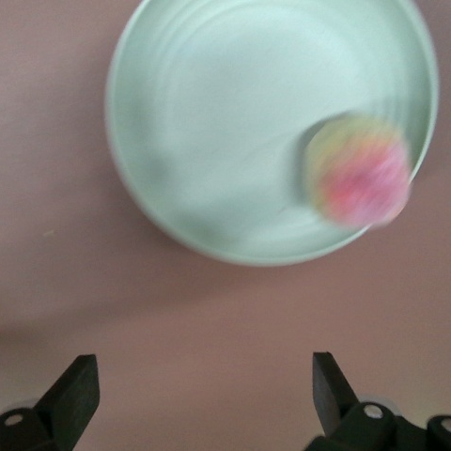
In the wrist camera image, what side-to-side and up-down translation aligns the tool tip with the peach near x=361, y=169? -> 3.6in right and 3.4in up
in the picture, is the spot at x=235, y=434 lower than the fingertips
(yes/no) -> Yes
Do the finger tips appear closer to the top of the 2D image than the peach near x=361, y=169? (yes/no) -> No
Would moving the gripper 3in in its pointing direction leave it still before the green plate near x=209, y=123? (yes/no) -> Yes
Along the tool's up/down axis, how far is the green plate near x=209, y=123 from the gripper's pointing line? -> 4.9in up
